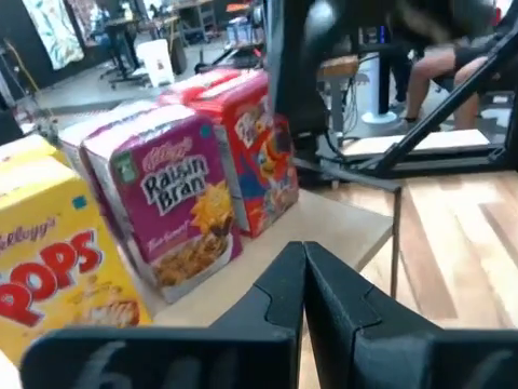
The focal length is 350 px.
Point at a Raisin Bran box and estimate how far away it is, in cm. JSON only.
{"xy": [155, 161], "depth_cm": 21.6}
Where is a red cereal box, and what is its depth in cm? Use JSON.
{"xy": [183, 91], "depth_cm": 28.2}
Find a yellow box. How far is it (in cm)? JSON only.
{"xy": [26, 264], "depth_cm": 17.8}
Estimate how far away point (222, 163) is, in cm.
27.2
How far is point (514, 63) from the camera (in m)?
0.523
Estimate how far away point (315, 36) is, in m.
0.178
